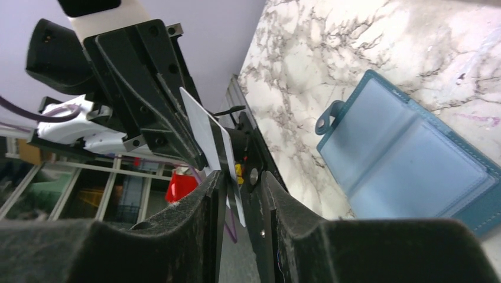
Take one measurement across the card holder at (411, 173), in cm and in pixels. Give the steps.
Real size ≈ 15.7 cm
Edge pixels: (325, 110), (481, 233)
Size in the image = √((481 - 325)² + (233 - 110)²) = 199 px
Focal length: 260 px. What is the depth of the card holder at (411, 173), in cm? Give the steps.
Depth = focal length · real size / size in the image = 260 · 15.7 / 199 = 20.5 cm
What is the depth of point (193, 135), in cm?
17.3
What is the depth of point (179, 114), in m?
0.181
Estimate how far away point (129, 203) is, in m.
2.295
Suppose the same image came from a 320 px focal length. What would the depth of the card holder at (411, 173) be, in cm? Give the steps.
Depth = focal length · real size / size in the image = 320 · 15.7 / 199 = 25.2 cm
